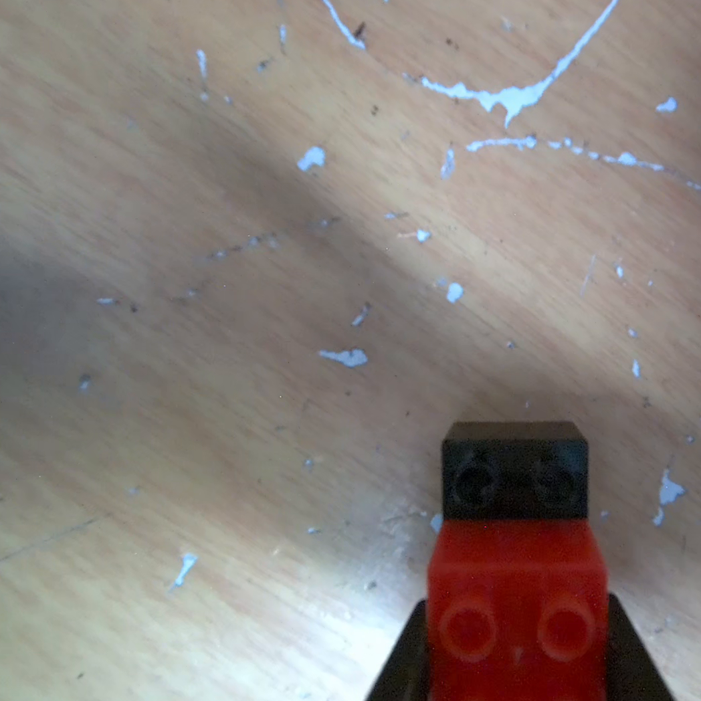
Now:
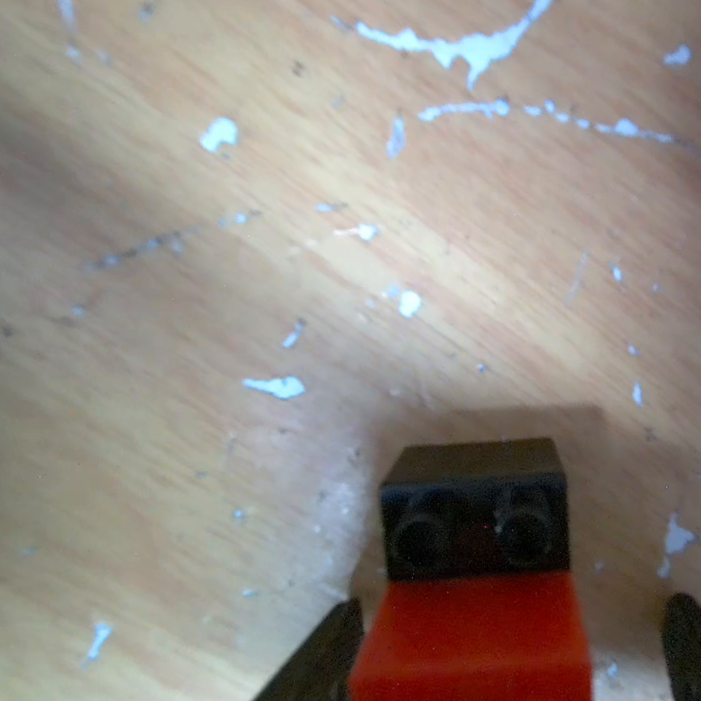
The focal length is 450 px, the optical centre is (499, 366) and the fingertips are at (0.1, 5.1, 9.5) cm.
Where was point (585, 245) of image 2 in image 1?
[594, 248]
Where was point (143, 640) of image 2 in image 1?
[221, 570]
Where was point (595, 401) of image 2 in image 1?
[601, 374]
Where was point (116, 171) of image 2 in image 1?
[230, 186]
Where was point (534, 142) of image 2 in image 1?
[554, 168]
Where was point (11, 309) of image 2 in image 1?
[139, 291]
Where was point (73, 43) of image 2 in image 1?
[205, 89]
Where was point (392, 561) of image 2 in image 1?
[449, 499]
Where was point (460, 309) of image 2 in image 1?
[494, 297]
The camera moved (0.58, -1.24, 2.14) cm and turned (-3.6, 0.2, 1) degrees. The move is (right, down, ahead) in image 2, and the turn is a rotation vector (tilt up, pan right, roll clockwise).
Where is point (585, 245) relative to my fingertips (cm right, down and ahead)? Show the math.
Same point in image 1: (594, 248)
Lens distortion: small
Without the rotation = (594, 248) rotated by (3.6, -0.2, -1) degrees = (592, 216)
Shift in y = 216 − 245 = -29 px
Pixels from centre = 216 − 366 = -150 px
Depth = (focal length × move down − pixels from centre × move ahead) ÷ shift = (450 × (-1.24) − (-150) × 2.14) ÷ (-29) = (-558 − (-321)) ÷ (-29) = -237 ÷ (-29) = 8.2 cm
Right of the camera ≈ 1.6 cm
Down from the camera ≈ -2.0 cm
Offset = (right, down, depth) − fingertips = (1.6, -2.0, 8.2) − (0.1, 5.1, 9.5) = (1.5, -7.1, -1.3) cm
Between the fingers? no
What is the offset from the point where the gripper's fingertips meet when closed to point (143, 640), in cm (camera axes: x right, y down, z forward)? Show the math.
Same point in image 1: (221, 570)
Lens distortion: small
Without the rotation = (221, 570) rotated by (3.6, -0.2, -1) degrees = (229, 542)
Shift in y = 542 − 640 = -98 px
Pixels from centre = 542 − 366 = 176 px
Depth = (focal length × move down − pixels from centre × move ahead) ÷ shift = (450 × (-1.24) − 176 × 2.14) ÷ (-98) = (-558 − 376.64) ÷ (-98) = -934.64 ÷ (-98) = 9.5 cm
Right of the camera ≈ -7.6 cm
Down from the camera ≈ 5.4 cm
Offset = (right, down, depth) − fingertips = (-7.6, 5.4, 9.5) − (0.1, 5.1, 9.5) = (-7.7, 0.3, 0.0) cm
Between the fingers? no
